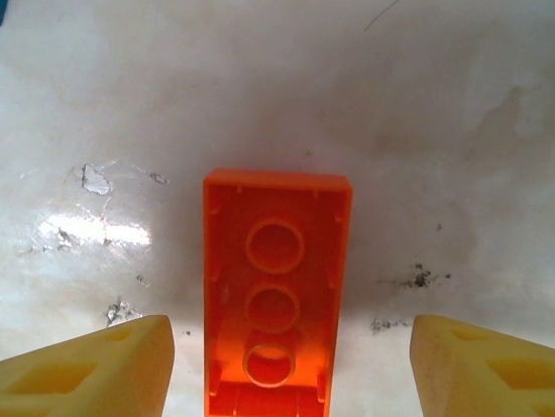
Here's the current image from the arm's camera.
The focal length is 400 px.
Tell me the sideways offset of the orange lego at (276,272) relative to the end effector. Use millimeters. 3 left
How far does the orange lego at (276,272) lie from the point of view of this shot (millimeters)? Leave out the unit. 89
